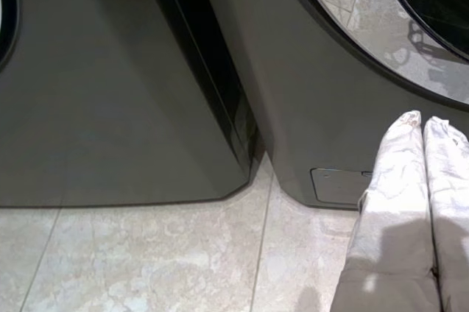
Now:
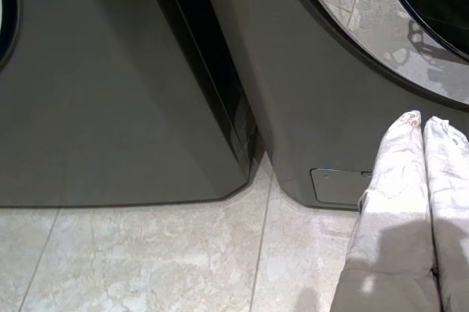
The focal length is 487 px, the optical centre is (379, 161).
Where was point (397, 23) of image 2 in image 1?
[396, 23]
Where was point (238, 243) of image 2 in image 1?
[239, 243]
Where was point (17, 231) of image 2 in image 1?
[18, 231]
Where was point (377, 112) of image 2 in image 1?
[377, 113]
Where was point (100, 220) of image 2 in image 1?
[101, 220]
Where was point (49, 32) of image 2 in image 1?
[49, 33]
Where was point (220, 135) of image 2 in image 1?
[220, 135]
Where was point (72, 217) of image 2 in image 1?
[73, 217]
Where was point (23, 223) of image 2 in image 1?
[24, 223]
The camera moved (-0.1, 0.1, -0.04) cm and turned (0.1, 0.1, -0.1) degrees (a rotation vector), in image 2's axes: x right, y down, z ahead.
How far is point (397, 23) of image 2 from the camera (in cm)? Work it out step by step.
Match in image 1: (396, 23)
Lens distortion: small
Without the rotation = (396, 23) rotated by (-0.1, -0.1, 0.1) degrees = (395, 24)
Parallax in x = 395 - 397 = -2 px, too small to triangulate
Estimated depth ≈ 39.6 cm
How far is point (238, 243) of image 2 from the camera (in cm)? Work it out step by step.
Match in image 1: (239, 243)
Lens distortion: small
Without the rotation = (239, 243) rotated by (-0.1, -0.1, 0.1) degrees = (238, 244)
Parallax in y = 244 - 243 = 1 px, too small to triangulate
Estimated depth ≈ 76.9 cm
